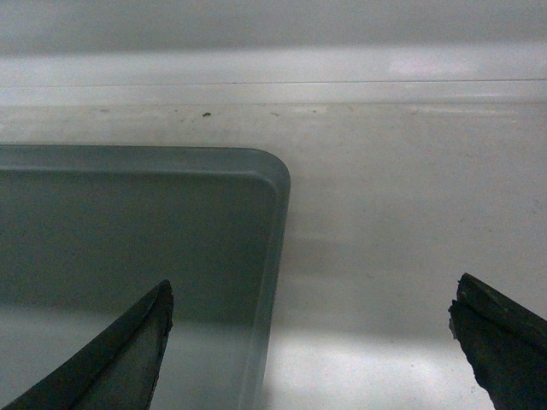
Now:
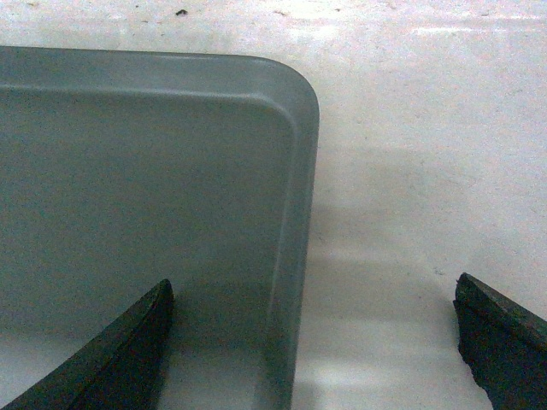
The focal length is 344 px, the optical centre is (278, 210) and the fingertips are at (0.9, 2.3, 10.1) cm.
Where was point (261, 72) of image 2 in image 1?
[253, 158]
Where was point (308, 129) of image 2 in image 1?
[284, 192]
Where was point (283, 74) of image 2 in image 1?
[269, 159]
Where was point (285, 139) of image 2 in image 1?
[269, 199]
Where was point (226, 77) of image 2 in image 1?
[229, 161]
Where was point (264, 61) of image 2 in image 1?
[256, 151]
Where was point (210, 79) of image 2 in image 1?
[219, 163]
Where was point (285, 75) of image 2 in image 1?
[270, 160]
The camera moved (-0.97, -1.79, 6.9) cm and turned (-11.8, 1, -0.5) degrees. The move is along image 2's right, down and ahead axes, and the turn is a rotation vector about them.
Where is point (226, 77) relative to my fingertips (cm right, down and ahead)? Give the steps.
Same point in image 1: (229, 161)
Lens distortion: small, but the point shifts too little to triangulate reliably
Depth ≈ 14.9 cm
Right of the camera = (x − centre x) × depth ÷ focal length = (226 − 278) × 14.9 ÷ 344 = -2.3 cm
Down from the camera = (y − centre y) × depth ÷ focal length = (77 − 210) × 14.9 ÷ 344 = -5.8 cm
Offset = (right, down, depth) − fingertips = (-2.3, -5.8, 14.9) − (0.9, 2.3, 10.1) = (-3.2, -8.1, 4.8) cm
Between the fingers? no
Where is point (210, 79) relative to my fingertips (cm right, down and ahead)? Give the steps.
Same point in image 1: (219, 163)
Lens distortion: small
Corrected for the turn = (219, 163) rotated by (11.8, -1, 0.5) degrees = (210, 87)
Shift in y = 87 − 79 = 8 px, too small to triangulate
Depth ≈ 15.1 cm
Right of the camera = (x − centre x) × depth ÷ focal length = (210 − 278) × 15.1 ÷ 344 = -3.0 cm
Down from the camera = (y − centre y) × depth ÷ focal length = (79 − 210) × 15.1 ÷ 344 = -5.8 cm
Offset = (right, down, depth) − fingertips = (-3.0, -5.8, 15.1) − (0.9, 2.3, 10.1) = (-3.9, -8.1, 5.0) cm
Between the fingers? no
